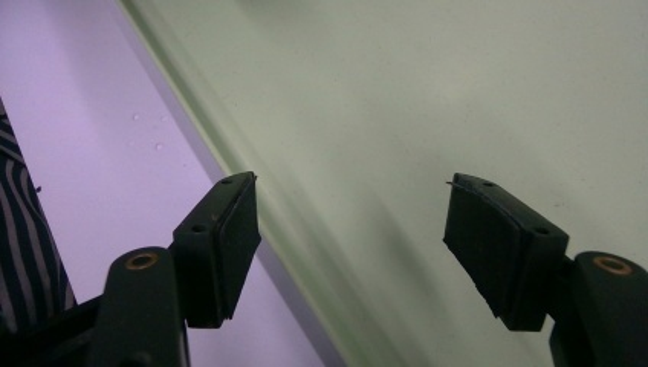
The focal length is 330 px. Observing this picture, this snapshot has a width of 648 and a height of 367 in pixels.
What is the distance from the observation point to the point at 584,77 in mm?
149

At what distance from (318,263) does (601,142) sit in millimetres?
130

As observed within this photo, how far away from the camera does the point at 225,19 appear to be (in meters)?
0.172

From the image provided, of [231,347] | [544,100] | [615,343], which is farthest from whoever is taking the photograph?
[544,100]

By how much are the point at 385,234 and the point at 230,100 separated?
0.095m

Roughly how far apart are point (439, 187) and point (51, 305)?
6.70 inches

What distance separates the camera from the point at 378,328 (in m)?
0.126

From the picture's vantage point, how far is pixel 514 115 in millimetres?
146

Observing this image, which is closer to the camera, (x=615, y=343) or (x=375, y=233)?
(x=615, y=343)

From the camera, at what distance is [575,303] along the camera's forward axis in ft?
0.202

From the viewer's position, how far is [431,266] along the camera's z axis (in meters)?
0.131

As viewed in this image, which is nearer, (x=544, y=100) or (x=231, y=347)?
(x=231, y=347)

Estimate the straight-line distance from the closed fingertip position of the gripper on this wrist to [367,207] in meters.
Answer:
0.029

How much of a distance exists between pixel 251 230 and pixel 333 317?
55mm

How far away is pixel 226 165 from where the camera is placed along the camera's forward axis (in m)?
0.147

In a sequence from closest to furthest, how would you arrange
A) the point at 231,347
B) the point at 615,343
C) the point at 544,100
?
the point at 615,343, the point at 231,347, the point at 544,100

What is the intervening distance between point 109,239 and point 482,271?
14.5cm

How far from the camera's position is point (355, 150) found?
146 mm

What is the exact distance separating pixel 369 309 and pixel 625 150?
0.415 feet

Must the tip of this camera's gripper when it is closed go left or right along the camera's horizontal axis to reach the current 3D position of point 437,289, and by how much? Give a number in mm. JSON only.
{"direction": "right", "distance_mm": 35}

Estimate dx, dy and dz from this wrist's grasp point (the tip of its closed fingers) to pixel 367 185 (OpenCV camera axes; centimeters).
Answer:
(1.0, -0.5, 2.9)

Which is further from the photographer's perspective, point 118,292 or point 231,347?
point 231,347

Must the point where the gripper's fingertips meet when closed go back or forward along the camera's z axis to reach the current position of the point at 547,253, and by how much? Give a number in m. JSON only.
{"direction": "back", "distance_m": 0.043}

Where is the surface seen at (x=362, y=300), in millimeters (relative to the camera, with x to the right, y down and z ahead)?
(15, 45, 129)

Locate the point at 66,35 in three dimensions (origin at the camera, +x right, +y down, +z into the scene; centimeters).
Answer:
(-13.7, -7.9, 17.6)

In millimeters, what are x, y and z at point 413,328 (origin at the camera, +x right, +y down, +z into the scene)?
(34, 55, 125)

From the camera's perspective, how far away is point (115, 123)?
0.521ft
